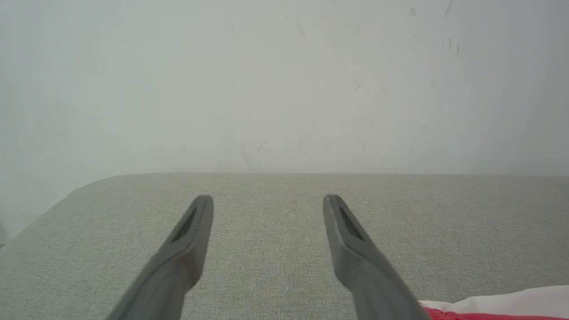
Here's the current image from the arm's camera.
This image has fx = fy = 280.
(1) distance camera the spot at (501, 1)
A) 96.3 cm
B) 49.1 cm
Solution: B
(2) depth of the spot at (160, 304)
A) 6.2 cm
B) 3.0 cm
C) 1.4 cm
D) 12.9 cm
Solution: A
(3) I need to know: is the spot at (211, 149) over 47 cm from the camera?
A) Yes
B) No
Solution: A
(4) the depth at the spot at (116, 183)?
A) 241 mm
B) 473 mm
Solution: B
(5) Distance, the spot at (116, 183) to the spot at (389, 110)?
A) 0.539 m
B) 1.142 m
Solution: A
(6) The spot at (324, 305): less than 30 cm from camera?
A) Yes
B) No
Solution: A
